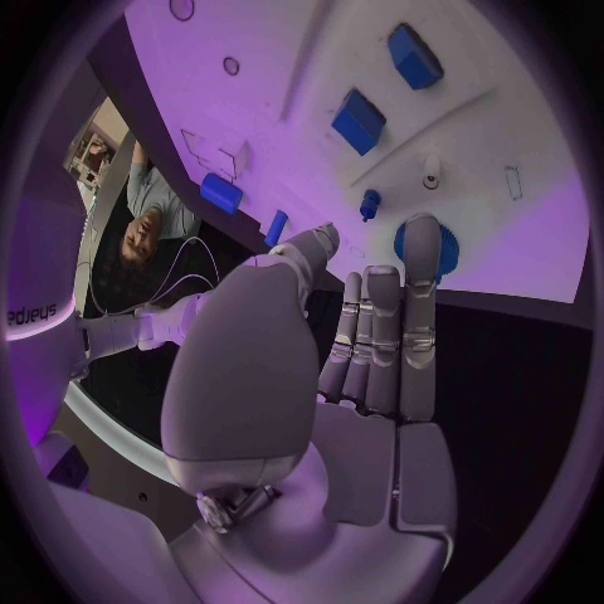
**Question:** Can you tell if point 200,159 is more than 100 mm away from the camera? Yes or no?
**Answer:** Yes.

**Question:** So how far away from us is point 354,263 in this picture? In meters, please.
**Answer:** About 0.256 m.

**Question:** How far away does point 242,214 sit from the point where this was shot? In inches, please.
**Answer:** About 13.9 in.

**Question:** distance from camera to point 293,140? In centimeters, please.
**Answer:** About 11.0 cm.

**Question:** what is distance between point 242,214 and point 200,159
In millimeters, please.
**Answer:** About 197 mm.

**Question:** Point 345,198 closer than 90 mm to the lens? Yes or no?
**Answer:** No.

